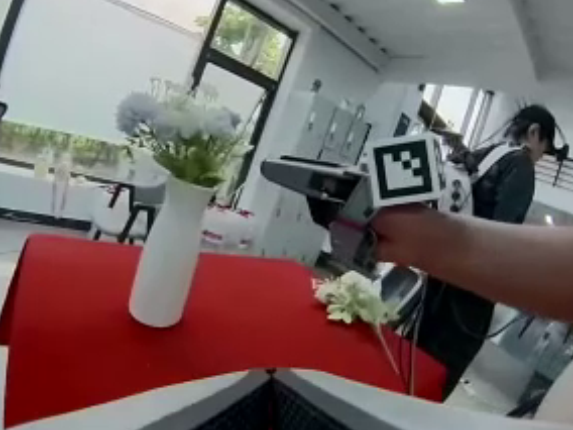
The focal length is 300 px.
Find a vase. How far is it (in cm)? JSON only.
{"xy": [166, 271], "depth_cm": 43.9}
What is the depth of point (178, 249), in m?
0.440
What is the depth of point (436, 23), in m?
2.438
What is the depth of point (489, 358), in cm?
264.8
